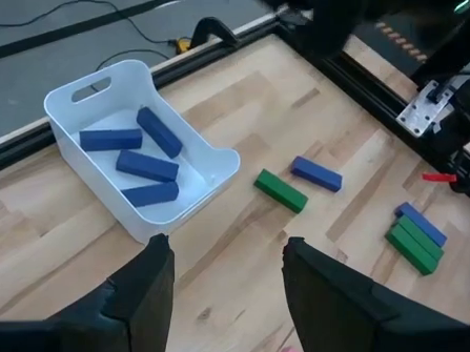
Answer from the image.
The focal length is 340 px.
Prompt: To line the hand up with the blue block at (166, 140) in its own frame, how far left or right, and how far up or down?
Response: 0.053 metres to the left and 0.031 metres down

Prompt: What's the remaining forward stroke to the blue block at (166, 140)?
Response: 0.338 metres

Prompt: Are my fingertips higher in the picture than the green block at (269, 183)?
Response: no

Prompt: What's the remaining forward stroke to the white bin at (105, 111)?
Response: 0.357 metres

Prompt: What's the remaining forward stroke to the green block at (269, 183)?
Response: 0.342 metres

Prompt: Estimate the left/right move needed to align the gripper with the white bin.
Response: 0.133 metres to the left

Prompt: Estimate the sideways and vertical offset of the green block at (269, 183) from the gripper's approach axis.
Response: 0.085 metres to the right and 0.090 metres down

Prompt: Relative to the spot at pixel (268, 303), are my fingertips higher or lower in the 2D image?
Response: higher

